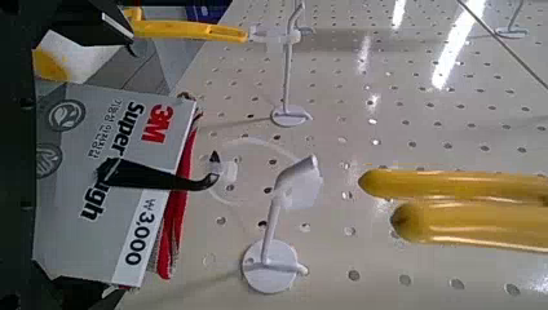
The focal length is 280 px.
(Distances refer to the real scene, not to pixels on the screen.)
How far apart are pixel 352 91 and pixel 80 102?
0.246 meters

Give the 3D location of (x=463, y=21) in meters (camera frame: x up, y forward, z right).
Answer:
(0.204, 0.415, 0.282)

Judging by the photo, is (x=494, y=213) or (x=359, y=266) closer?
(x=494, y=213)

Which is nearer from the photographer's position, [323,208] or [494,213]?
[494,213]

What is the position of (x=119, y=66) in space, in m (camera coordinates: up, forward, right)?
(0.206, 0.632, -0.354)

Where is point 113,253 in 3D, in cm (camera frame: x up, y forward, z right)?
(-3.3, 9.4, -5.5)

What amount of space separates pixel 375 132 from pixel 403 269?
4.84 inches

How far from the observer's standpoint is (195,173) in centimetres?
22.2

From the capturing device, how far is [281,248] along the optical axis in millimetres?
172

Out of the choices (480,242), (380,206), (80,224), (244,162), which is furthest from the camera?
(244,162)

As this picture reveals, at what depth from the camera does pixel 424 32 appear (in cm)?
39.1

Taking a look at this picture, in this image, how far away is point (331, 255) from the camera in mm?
172

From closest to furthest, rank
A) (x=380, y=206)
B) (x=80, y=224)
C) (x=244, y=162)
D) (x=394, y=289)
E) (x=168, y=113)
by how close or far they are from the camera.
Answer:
(x=80, y=224), (x=168, y=113), (x=394, y=289), (x=380, y=206), (x=244, y=162)

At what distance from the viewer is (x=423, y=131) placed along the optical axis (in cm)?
24.8

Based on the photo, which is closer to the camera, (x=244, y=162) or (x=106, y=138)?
(x=106, y=138)

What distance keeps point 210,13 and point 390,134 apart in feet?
9.067

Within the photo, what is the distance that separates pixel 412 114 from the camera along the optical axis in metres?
0.265

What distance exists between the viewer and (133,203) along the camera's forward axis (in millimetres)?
101

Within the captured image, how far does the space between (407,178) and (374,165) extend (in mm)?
115

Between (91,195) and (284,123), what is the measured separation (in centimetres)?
18.1

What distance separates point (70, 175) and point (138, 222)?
1.31 inches

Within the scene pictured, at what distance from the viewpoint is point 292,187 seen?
0.101m

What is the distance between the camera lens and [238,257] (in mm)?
173
